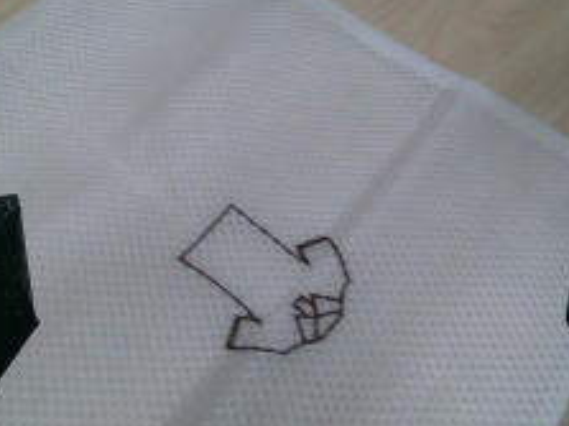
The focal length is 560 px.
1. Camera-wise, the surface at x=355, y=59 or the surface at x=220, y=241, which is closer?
The surface at x=220, y=241.
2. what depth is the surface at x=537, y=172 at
10.5 in.
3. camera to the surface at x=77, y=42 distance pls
11.0 in.
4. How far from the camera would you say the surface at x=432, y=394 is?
8.2 in.
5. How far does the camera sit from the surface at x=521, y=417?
8.2 in.
